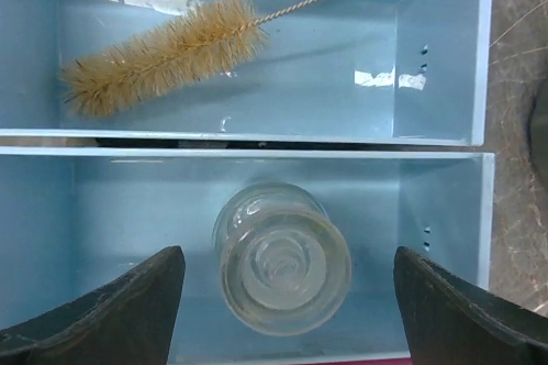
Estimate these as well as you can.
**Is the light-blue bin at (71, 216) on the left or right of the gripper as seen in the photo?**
left

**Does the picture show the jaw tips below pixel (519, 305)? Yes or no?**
no

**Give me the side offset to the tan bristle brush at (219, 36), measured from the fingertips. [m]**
left by 0.026 m

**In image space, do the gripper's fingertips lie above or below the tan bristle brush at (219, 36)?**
below

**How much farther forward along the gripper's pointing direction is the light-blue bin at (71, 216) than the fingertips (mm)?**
approx. 40 mm

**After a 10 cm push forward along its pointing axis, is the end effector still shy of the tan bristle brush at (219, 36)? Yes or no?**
no

